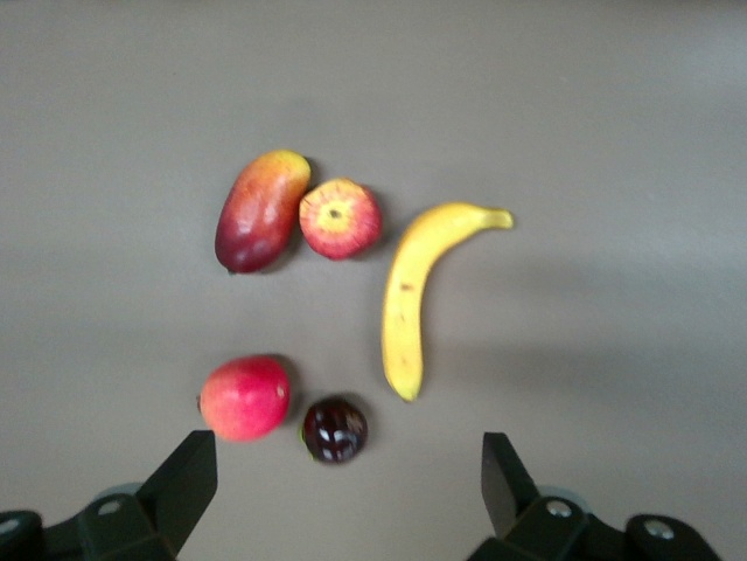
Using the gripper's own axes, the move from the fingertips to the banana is 69 mm right, 94 mm up and 236 mm forward.
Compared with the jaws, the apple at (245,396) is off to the left.
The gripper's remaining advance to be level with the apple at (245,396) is 222 mm.
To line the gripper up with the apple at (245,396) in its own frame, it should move 104 mm left and 53 mm down.
